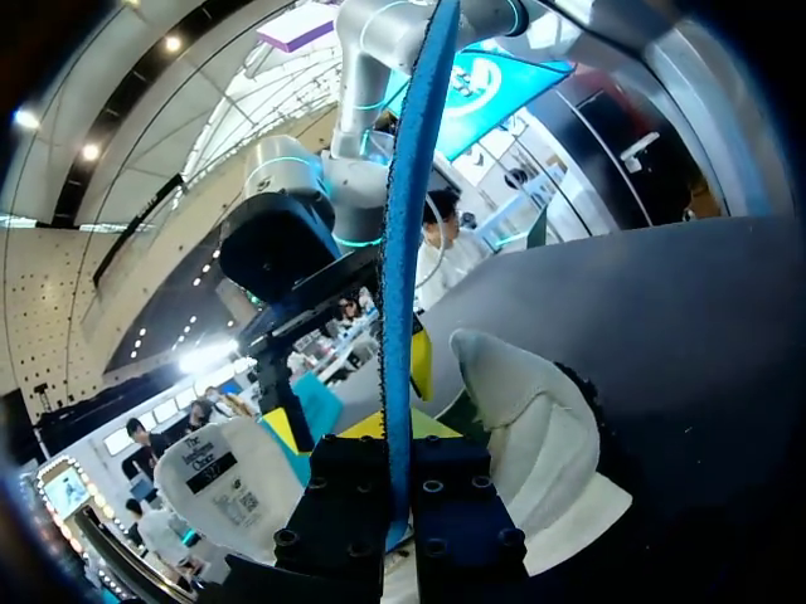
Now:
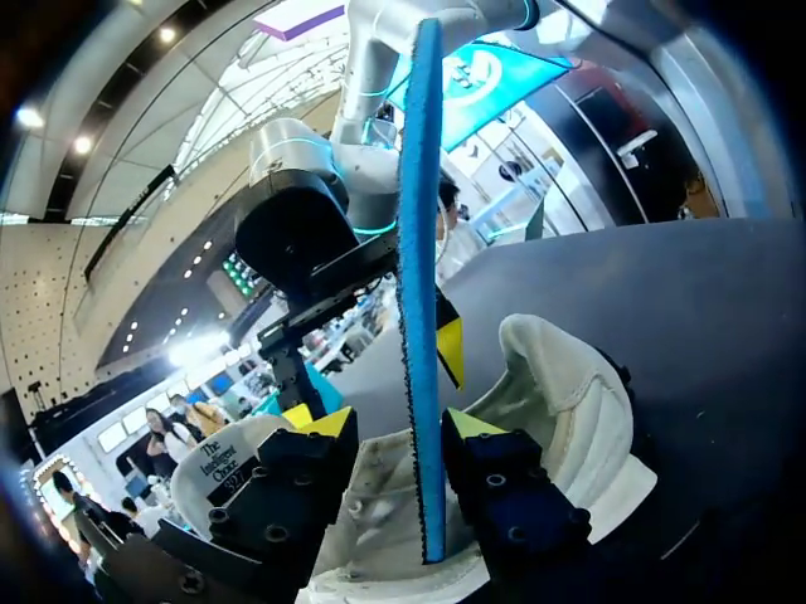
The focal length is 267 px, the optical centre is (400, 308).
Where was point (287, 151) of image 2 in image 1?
[277, 169]
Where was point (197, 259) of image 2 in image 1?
[206, 268]
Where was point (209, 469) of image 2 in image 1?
[190, 460]
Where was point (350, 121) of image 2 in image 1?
[347, 134]
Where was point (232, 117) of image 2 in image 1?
[239, 127]
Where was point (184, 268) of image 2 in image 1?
[193, 276]
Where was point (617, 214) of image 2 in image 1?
[621, 218]
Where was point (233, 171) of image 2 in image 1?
[240, 182]
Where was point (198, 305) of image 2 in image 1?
[207, 313]
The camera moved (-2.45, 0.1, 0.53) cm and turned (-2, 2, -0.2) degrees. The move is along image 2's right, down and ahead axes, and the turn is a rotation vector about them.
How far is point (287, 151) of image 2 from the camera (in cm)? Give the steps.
In image 1: (277, 169)
Lens distortion: too large to triangulate
Depth: about 21.3 cm
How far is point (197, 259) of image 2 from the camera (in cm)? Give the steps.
In image 1: (206, 268)
Lens distortion: too large to triangulate
Depth: about 525.5 cm
